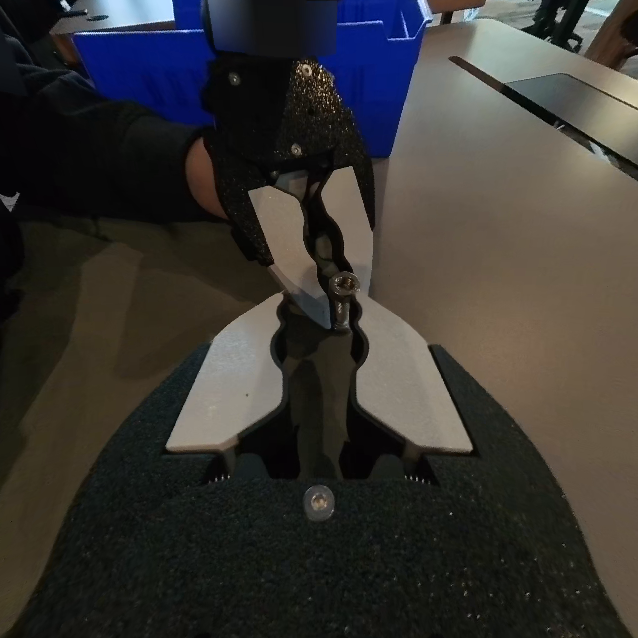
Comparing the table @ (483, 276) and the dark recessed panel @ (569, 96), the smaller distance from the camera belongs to the table.
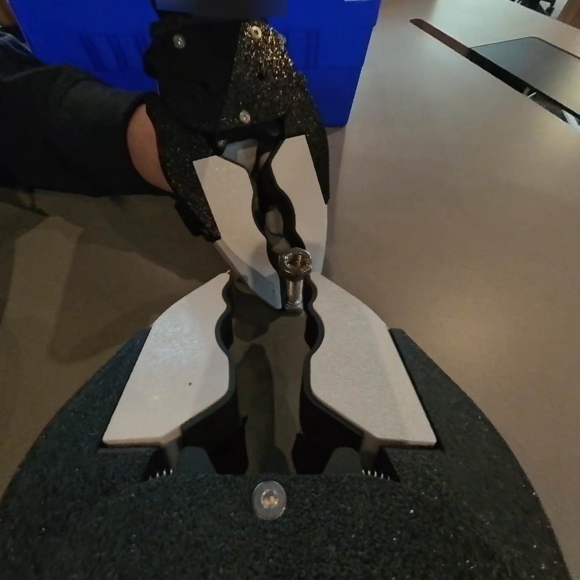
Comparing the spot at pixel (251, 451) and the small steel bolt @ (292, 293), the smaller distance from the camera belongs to the spot at pixel (251, 451).
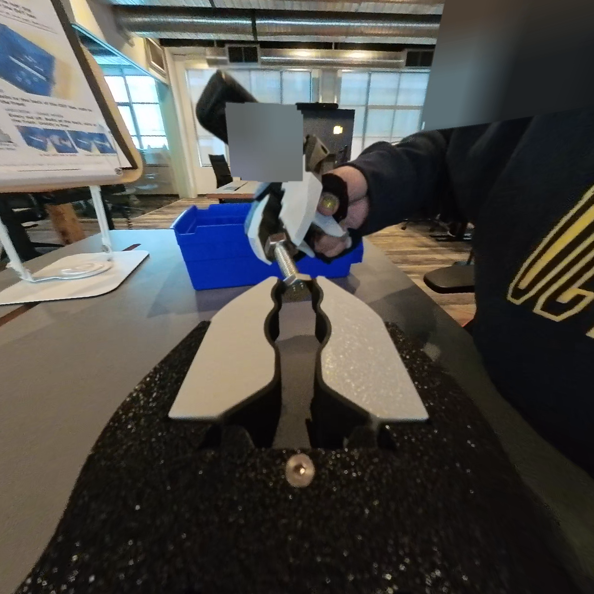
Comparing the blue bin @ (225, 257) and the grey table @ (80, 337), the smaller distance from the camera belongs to the grey table.
